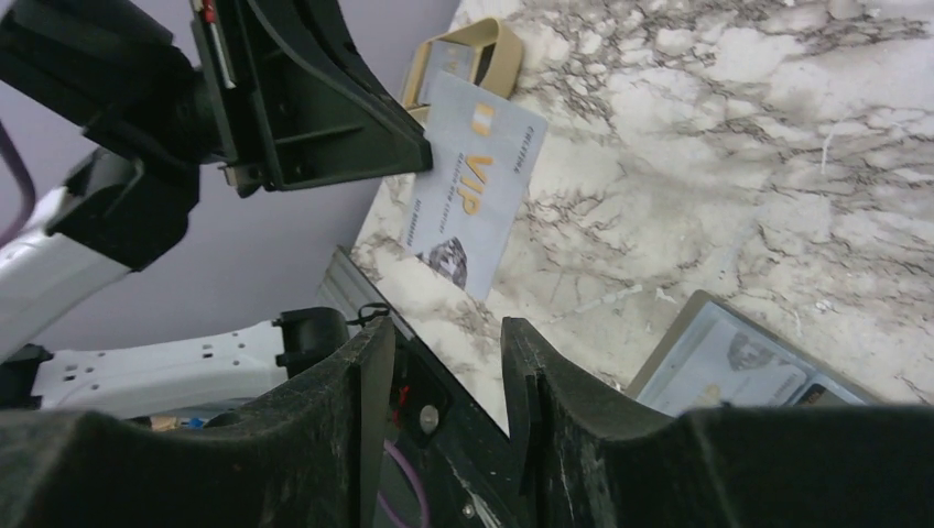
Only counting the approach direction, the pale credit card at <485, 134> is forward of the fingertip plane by 0.076 meters.
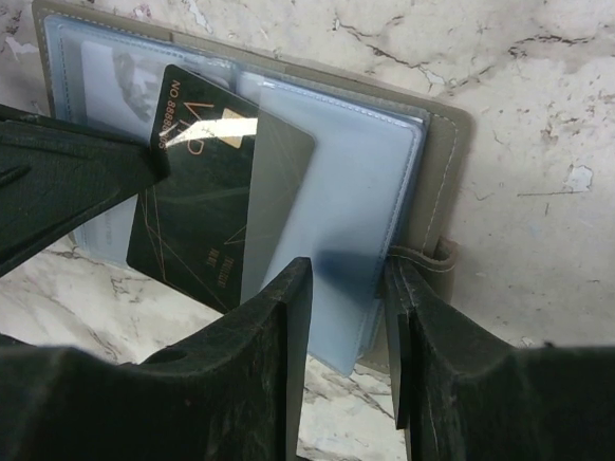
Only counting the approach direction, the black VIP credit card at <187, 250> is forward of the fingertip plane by 0.018 meters.
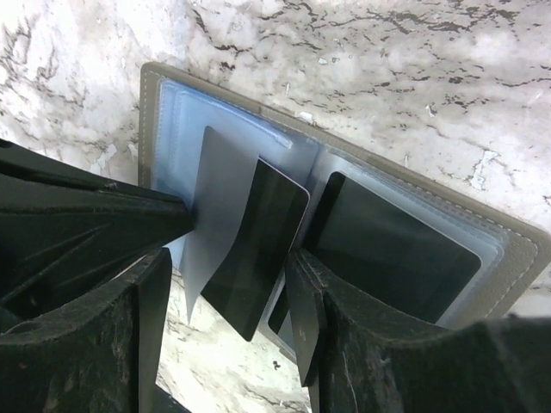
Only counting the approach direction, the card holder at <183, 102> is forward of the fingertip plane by 0.057 meters.
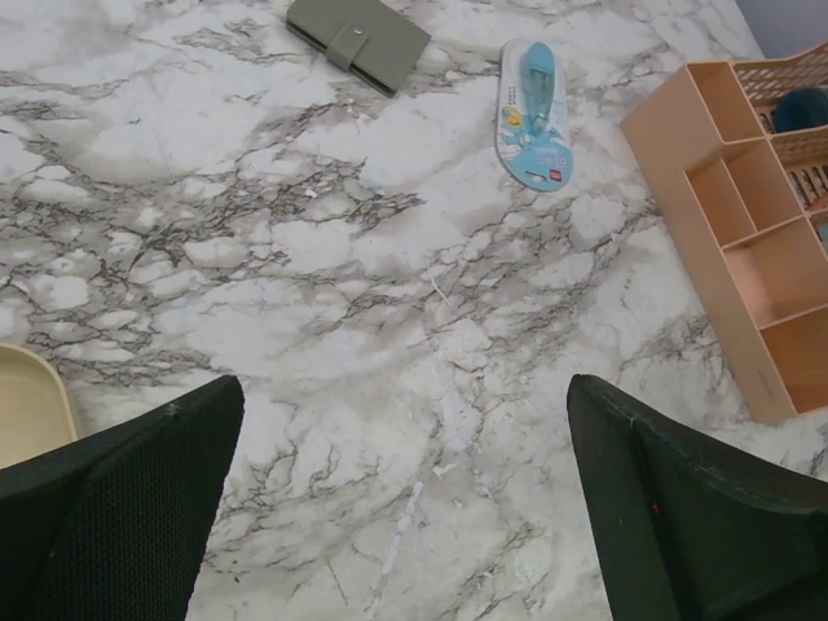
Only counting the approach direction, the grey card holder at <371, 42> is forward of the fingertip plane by 0.388 meters.
